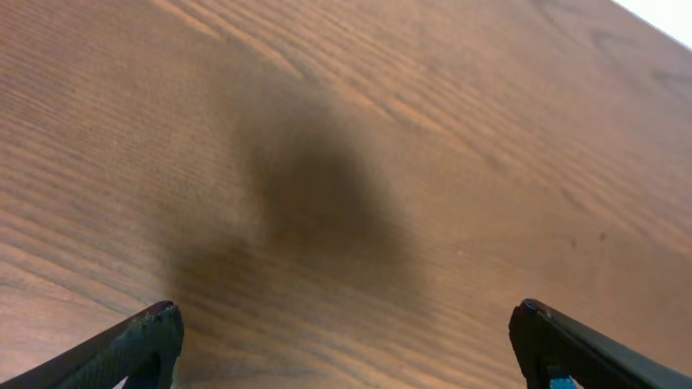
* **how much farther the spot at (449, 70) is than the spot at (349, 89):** 4.5 cm
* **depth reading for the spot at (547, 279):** 26.9 cm
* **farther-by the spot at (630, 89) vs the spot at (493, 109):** 9.2 cm
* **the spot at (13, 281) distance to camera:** 16.3 cm
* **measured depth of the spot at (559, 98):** 35.2 cm
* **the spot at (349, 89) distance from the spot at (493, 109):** 13.8 cm
